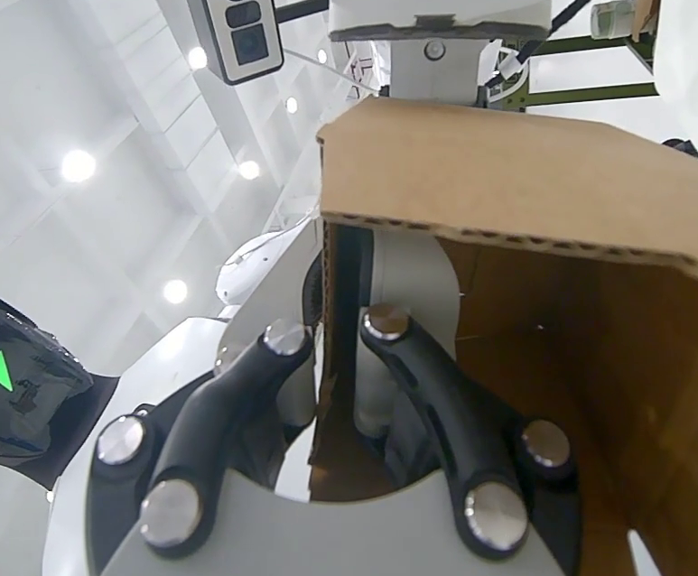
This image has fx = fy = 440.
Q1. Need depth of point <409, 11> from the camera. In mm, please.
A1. 98 millimetres

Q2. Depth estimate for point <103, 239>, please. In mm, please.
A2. 3637 millimetres

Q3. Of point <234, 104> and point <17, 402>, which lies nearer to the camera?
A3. Point <17, 402>

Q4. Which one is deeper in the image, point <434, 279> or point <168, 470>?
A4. Point <434, 279>

